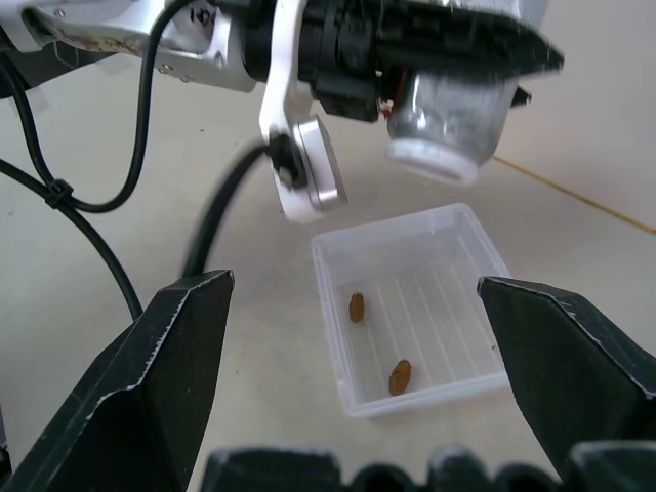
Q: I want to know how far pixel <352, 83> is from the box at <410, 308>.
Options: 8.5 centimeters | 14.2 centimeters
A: 14.2 centimeters
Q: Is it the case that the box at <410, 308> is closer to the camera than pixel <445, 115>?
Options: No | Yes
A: No
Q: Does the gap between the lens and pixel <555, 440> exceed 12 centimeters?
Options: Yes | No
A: No
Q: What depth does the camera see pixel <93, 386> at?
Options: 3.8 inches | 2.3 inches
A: 2.3 inches
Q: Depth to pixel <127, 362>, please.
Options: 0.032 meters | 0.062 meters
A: 0.062 meters
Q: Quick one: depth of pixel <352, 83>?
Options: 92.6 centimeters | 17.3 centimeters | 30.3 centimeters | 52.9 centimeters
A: 17.3 centimeters
